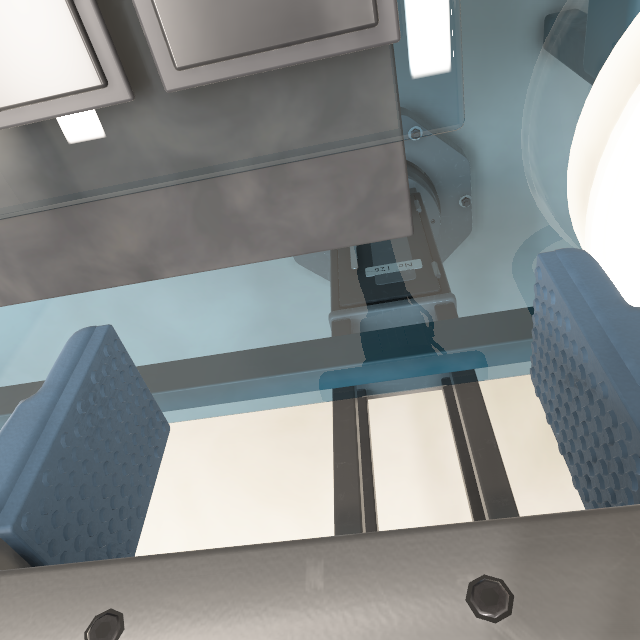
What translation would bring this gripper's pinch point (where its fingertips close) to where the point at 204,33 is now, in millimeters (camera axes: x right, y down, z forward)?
(-52, -131, 103)

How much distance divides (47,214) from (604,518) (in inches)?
12.59

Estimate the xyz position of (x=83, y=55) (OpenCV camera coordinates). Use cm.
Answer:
(-10.4, -11.7, 24.0)

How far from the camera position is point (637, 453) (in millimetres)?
78

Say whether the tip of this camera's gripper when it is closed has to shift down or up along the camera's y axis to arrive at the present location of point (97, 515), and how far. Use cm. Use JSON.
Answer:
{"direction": "down", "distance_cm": 3.2}

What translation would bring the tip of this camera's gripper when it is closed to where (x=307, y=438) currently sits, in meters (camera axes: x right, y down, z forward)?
(-0.031, 0.268, 1.131)

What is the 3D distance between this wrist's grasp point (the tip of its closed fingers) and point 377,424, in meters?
1.15

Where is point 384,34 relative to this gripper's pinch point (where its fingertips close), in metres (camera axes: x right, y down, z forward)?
(0.026, -0.132, 0.105)

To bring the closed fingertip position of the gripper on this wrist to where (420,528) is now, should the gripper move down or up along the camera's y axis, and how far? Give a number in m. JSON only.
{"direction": "down", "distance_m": 0.017}

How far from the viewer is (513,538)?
6.1 centimetres

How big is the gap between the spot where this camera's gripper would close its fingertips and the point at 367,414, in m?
0.65

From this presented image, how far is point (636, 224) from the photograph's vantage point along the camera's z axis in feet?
0.83

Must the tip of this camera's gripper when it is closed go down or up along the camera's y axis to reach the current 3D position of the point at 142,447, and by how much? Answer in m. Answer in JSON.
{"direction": "down", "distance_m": 0.023}

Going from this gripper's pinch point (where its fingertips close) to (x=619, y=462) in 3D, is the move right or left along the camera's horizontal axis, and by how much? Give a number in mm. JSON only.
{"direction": "right", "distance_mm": 44}

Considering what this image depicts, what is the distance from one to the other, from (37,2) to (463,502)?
104.4cm

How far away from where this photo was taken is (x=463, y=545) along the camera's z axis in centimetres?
6.1

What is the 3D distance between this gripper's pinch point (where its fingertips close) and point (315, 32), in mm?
166

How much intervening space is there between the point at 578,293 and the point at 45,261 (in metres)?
0.31

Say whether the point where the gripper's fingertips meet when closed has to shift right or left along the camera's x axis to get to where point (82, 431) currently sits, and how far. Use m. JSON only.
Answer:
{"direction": "left", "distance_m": 0.049}

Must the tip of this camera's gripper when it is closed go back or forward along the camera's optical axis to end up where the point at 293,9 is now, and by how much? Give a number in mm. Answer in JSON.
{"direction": "forward", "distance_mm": 97}
